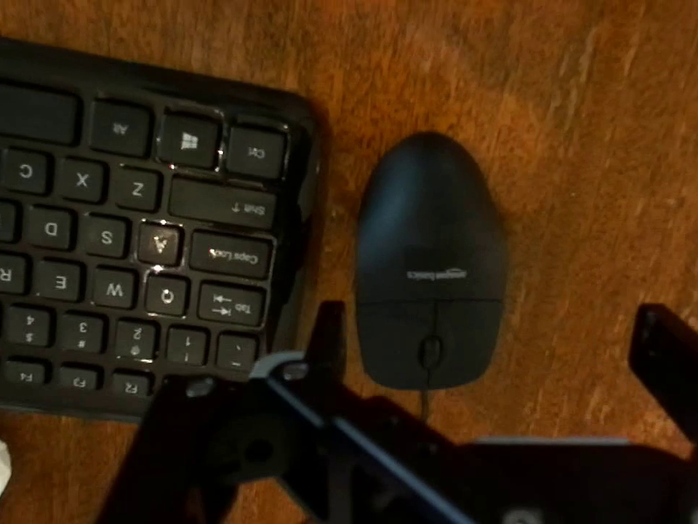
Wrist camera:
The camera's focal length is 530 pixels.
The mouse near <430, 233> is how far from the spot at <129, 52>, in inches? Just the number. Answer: 5.1
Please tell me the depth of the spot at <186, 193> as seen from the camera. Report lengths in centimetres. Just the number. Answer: 19.7
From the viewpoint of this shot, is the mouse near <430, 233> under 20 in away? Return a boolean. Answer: true
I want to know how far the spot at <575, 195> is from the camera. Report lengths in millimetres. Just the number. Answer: 220
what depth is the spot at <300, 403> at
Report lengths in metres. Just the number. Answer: 0.106
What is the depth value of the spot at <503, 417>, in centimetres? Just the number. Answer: 24.6
